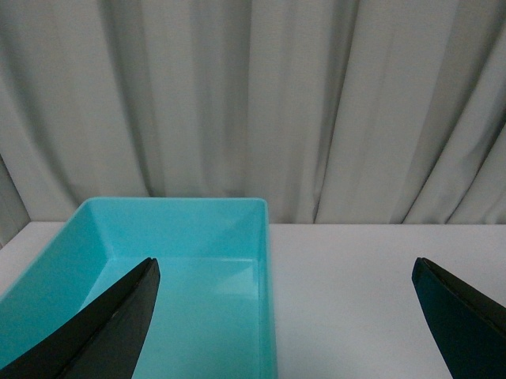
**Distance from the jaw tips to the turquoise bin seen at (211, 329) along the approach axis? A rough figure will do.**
about 6 in

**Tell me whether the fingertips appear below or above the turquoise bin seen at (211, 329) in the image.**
above

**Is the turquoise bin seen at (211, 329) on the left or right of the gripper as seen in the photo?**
left

